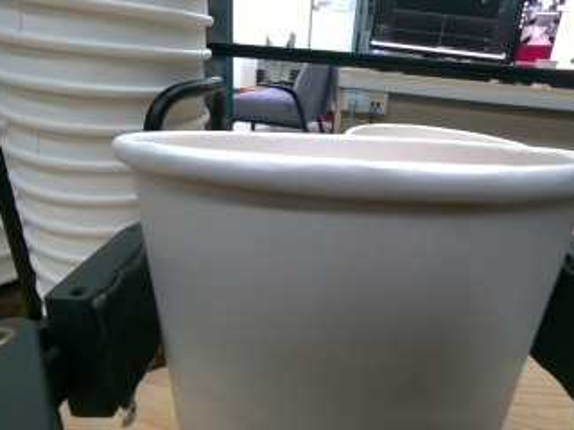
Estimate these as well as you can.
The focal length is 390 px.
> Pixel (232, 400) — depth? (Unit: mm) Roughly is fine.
about 64 mm
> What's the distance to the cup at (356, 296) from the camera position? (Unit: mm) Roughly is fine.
about 51 mm
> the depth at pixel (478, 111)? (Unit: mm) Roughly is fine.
about 1396 mm
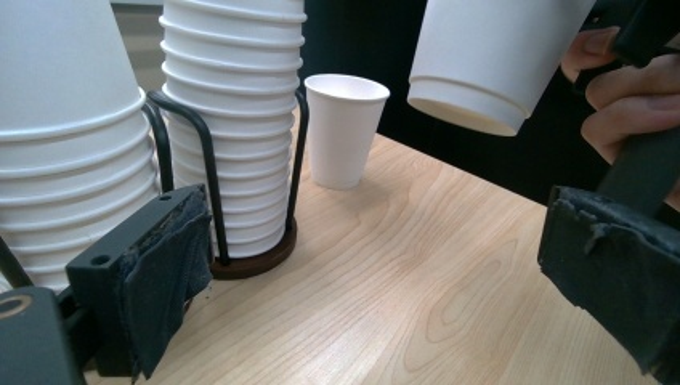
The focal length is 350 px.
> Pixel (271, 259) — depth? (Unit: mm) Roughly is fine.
about 273 mm
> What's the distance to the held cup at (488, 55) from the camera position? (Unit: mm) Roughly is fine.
about 149 mm
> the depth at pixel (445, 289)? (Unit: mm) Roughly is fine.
about 283 mm
